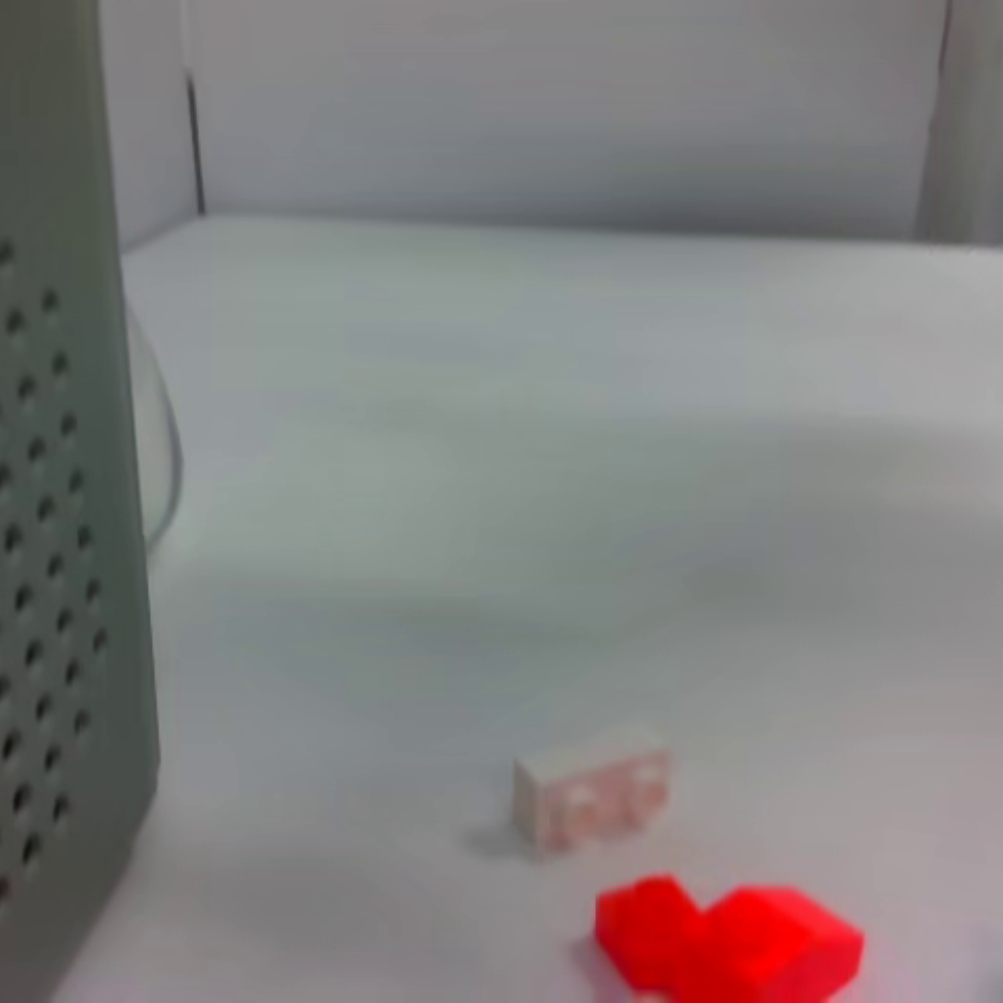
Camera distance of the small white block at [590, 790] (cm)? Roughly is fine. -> 25 cm
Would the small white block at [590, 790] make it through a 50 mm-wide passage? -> yes
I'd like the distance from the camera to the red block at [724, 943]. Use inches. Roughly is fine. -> 8 in
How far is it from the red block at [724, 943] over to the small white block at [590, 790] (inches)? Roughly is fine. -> 2 in
